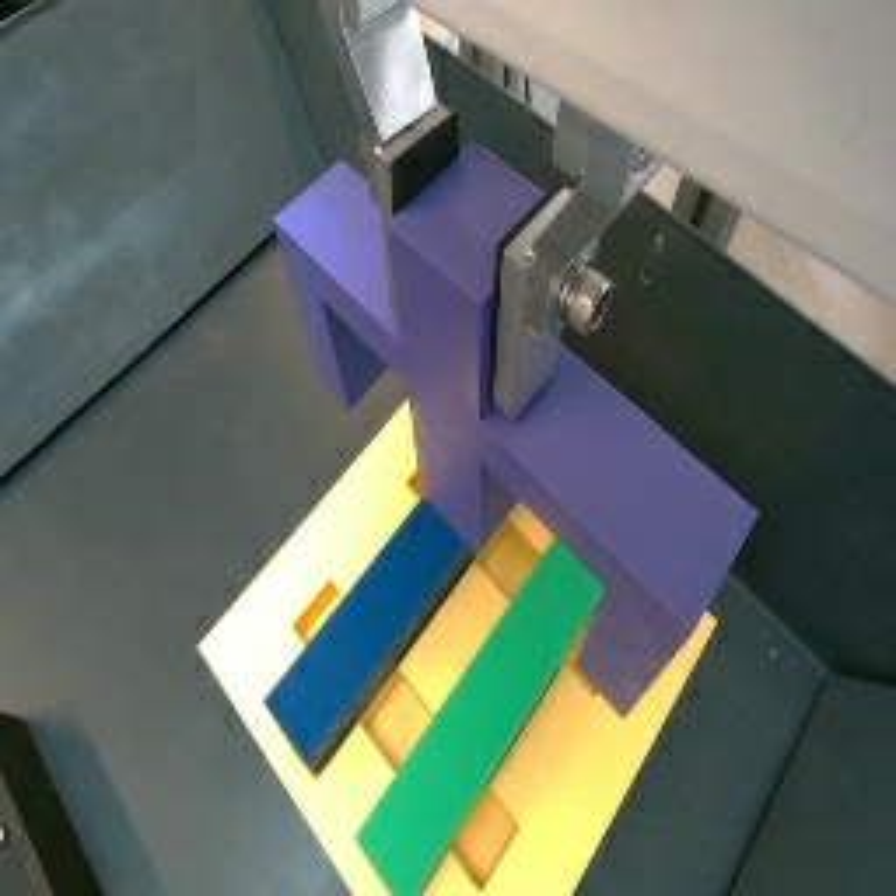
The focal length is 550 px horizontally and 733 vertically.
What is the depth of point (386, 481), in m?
0.38
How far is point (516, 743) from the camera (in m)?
0.32
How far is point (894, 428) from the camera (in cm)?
25.5
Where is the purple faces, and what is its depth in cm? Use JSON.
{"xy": [474, 334], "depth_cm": 12.7}
